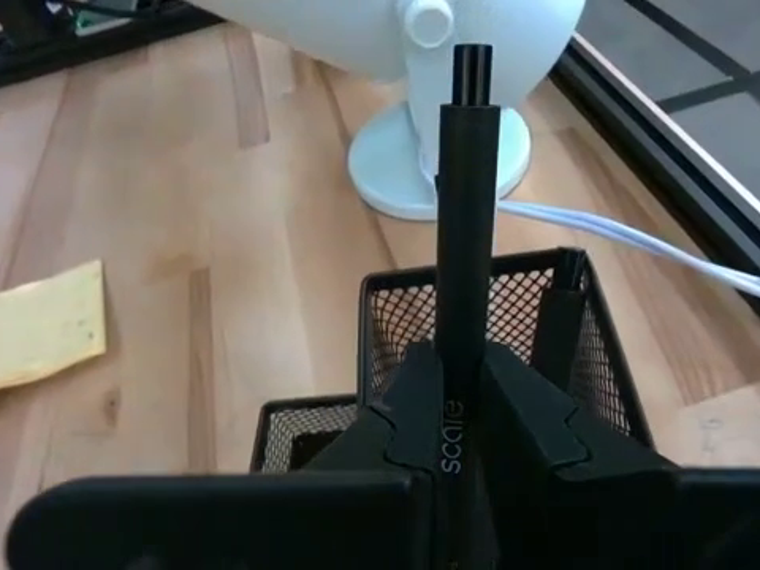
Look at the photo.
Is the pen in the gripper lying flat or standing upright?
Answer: It is standing upright.
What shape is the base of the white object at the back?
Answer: A round, flat disc
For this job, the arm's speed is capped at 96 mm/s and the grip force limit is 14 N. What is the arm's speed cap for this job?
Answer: 96 mm/s
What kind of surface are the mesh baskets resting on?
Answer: A light wooden tabletop
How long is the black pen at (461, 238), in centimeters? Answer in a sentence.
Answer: The estimated length of the black pen at (461, 238) is 6.2 centimetres.
